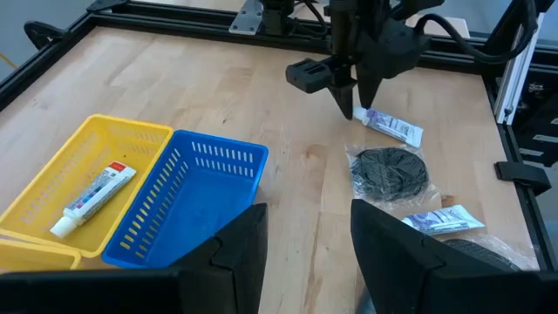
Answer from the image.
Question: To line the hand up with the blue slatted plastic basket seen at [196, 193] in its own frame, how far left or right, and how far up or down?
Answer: 11.1 cm left, 9.6 cm down

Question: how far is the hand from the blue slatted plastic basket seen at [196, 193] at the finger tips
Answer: 25.1 cm

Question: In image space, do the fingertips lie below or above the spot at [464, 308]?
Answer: above

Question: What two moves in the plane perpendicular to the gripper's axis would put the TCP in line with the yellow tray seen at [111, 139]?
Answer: 22.6 cm left, 4.1 cm down

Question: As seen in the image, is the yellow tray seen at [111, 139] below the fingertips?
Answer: no

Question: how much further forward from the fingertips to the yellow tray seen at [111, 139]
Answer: 24.3 cm

